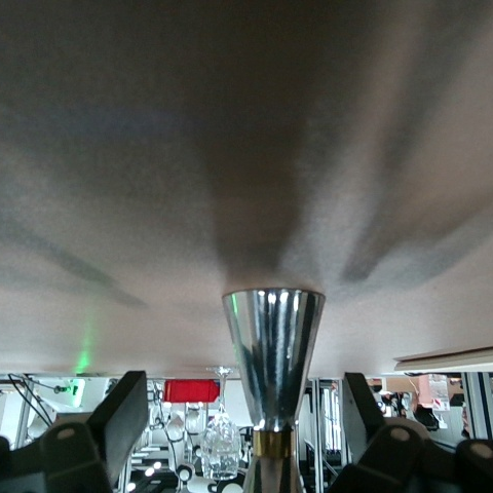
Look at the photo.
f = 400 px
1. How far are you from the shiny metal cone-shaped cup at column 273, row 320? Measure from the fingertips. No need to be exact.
5 cm
